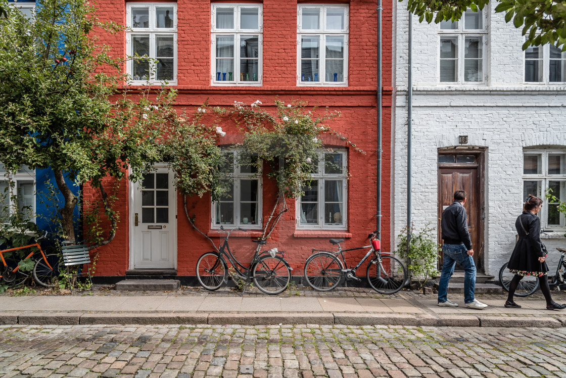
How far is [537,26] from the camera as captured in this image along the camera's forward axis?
355 cm

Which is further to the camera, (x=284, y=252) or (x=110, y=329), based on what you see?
(x=284, y=252)

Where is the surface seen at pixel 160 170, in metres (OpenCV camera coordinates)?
(-2.71, -0.42, 7.88)

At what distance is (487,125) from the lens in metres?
7.68

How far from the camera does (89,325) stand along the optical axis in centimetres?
542

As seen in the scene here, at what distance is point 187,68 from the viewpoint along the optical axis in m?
7.79

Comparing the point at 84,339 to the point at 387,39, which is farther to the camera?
the point at 387,39

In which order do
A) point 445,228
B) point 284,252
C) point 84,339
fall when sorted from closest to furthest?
point 84,339, point 445,228, point 284,252

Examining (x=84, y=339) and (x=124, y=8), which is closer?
(x=84, y=339)

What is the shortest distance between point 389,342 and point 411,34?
247 inches

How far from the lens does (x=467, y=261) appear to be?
6082 millimetres

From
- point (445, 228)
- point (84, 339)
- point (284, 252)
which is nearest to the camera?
point (84, 339)

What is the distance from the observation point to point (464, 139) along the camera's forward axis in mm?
7637

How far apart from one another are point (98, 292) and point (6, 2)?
17.3 feet

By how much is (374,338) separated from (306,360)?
1264 mm

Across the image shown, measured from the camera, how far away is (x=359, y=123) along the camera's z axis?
7801 millimetres

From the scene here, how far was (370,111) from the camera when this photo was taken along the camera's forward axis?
7.80 meters

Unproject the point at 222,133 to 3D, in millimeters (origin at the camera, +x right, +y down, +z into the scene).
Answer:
(-1257, -1143, 7355)

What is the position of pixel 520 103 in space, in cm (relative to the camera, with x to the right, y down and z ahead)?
(512, -184, 768)

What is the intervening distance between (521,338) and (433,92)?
5001 millimetres

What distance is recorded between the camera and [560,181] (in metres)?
7.90

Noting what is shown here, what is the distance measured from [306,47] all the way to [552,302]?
22.3ft

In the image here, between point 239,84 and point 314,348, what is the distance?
5724 mm
